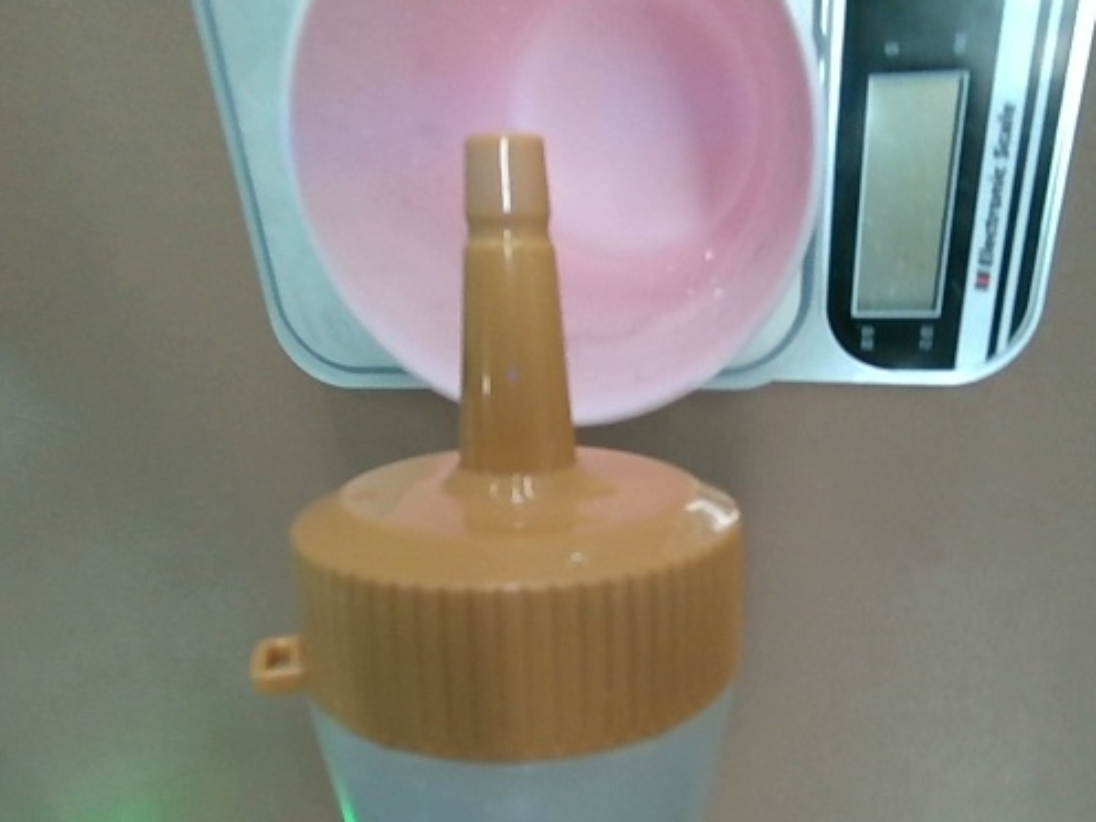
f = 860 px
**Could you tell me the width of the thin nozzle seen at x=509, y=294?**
1.1 cm.

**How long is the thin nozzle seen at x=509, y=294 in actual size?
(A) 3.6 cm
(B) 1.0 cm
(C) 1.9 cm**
(A)

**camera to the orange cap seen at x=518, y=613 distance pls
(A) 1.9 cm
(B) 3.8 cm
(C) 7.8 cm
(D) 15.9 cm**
(C)

